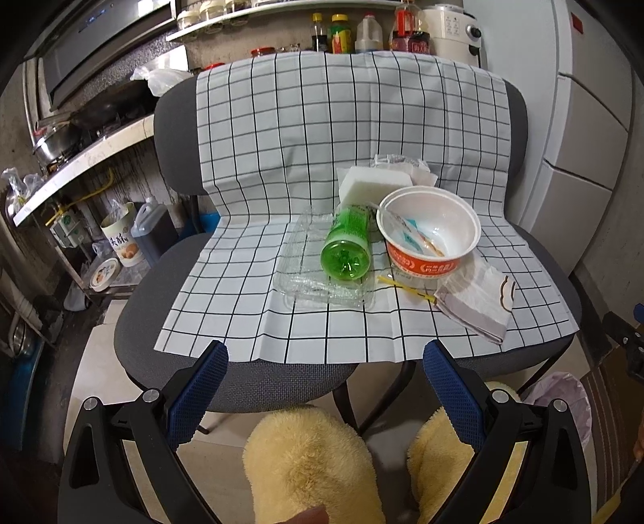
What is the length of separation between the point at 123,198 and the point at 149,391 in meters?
1.405

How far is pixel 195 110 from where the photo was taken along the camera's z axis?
36.4cm

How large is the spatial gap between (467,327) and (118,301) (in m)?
1.420

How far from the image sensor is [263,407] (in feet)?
0.844

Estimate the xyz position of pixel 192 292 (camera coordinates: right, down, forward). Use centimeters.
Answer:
(-21.6, 3.0, 36.8)

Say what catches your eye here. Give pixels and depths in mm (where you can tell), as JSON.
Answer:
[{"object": "white fridge", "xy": [580, 120]}, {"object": "checked cloth", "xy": [281, 161], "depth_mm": 420}, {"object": "clear plastic tray", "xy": [305, 277]}, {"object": "grey chair", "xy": [173, 133], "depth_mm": 381}, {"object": "white paper napkin", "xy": [476, 298], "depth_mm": 308}, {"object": "green plastic bottle", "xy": [347, 246], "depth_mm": 310}]

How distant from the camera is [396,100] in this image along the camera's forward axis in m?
0.365

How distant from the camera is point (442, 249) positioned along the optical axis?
1.125 feet

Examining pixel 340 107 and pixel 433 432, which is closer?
pixel 433 432

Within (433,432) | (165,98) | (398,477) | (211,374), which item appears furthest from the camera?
(398,477)

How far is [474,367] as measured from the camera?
0.827 ft

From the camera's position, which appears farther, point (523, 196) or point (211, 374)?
point (523, 196)

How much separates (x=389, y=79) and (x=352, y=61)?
0.076 m

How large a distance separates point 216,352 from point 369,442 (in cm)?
67.2

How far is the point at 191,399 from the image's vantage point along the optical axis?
71 millimetres

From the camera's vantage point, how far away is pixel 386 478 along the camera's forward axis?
499 millimetres

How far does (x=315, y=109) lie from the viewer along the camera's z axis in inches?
14.57

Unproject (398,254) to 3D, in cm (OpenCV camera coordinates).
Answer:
(9.2, -2.5, 29.6)
